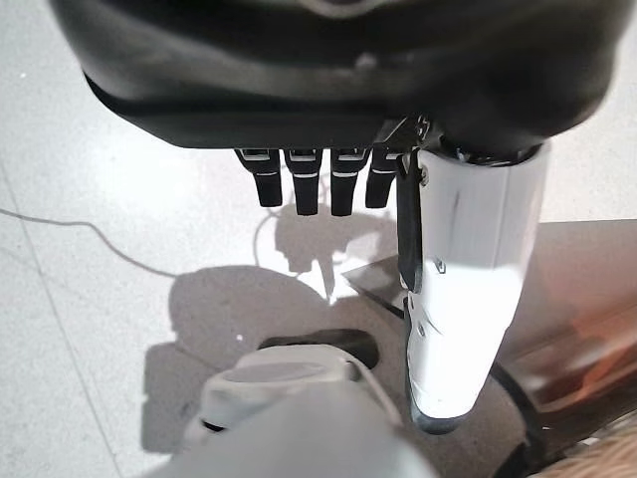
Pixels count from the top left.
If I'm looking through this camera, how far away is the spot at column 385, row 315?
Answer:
The spot at column 385, row 315 sits about 473 millimeters away.
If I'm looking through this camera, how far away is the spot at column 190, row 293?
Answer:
Approximately 456 millimeters.
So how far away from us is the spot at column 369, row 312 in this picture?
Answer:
About 472 millimeters.
